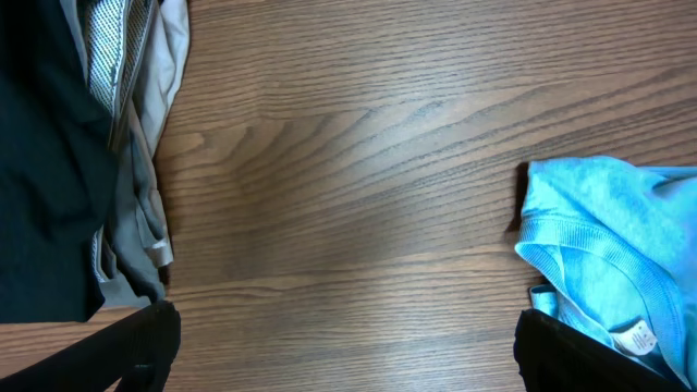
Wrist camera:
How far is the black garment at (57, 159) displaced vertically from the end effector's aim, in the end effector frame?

0.7 inches up

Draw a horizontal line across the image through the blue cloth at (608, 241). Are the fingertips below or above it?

below

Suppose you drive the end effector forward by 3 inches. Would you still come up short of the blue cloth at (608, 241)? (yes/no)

yes

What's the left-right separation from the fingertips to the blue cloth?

7.3 inches to the right

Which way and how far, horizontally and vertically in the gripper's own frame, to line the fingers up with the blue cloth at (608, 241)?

7.3 inches to the right, then 2.6 inches down

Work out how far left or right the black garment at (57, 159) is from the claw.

5.3 inches to the left

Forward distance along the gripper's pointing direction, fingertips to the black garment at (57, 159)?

3.2 inches

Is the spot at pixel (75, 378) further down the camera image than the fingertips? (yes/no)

yes

